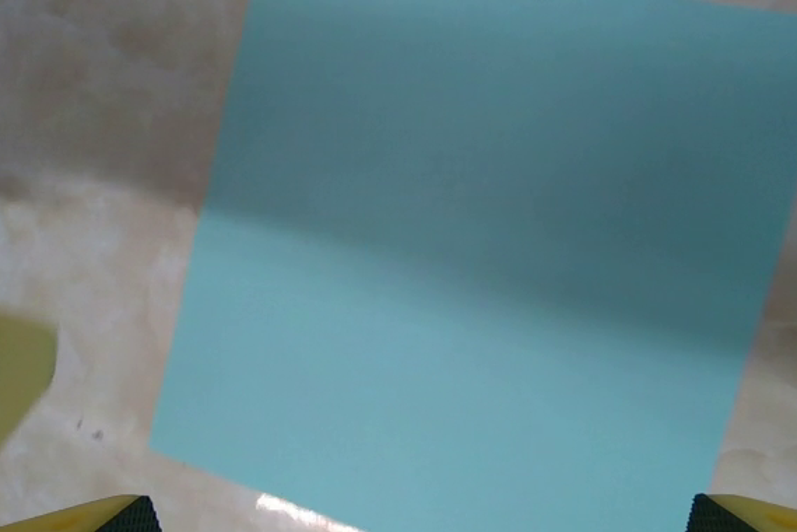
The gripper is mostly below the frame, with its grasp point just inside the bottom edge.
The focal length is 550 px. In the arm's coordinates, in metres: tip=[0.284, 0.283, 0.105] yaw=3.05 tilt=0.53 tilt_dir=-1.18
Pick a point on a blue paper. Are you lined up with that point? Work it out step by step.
Blue paper: at (494, 217)
Going straight down, the gripper lands at: (496, 422)
Error right in the picture ≈ 0.000 m
Error up in the picture ≈ 0.069 m
Picture right, in the arm's axes = (cos(yaw), sin(yaw)) = (cos(3.05), sin(3.05)) = (-0.996, 0.091)
Picture up, in the arm's axes = (-sin(yaw), cos(yaw)) = (-0.091, -0.996)
Move = error right × picture right + error up × picture up = 0.000 × (-0.996, 0.091) + 0.069 × (-0.091, -0.996) = (-0.006, -0.069) m
Target = tip + move = (0.284, 0.283) + (-0.006, -0.069) = (0.278, 0.214) m
Distance to move = √((-0.006)² + (-0.069)²) = 0.069 m
Lined up (within 0.02 m)? 0.069 ≥ 0.02, so no
